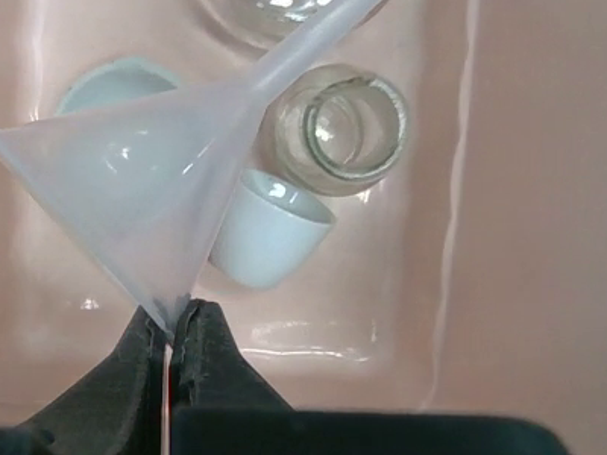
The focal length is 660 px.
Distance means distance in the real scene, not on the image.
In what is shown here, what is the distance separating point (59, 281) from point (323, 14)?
0.577ft

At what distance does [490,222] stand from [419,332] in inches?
2.52

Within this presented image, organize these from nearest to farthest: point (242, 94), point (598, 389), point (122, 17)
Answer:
point (242, 94) < point (598, 389) < point (122, 17)

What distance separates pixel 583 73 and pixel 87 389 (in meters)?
0.153

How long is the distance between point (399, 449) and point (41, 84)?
0.866 feet

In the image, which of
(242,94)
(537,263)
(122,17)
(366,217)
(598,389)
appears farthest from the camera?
(366,217)

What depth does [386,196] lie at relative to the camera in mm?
288

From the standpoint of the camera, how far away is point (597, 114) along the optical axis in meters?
0.177

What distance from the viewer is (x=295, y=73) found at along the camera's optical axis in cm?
15.3

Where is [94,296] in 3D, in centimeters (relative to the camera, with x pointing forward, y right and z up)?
(27.5, -9.0, -3.0)

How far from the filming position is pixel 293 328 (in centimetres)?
28.9

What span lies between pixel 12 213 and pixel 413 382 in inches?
7.05

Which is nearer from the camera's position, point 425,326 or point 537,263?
point 537,263

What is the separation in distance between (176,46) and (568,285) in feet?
0.571

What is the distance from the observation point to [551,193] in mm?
195

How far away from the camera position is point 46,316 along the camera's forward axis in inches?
10.76

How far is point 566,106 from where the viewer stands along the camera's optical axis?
0.624 ft

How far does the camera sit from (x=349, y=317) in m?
0.291

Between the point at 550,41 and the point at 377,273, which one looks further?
the point at 377,273

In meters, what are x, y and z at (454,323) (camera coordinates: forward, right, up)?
(0.247, 0.054, -0.035)

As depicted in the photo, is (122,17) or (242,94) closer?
(242,94)

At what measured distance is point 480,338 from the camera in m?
0.229

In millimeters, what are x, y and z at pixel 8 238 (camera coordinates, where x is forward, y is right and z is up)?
(262, -124, -5)
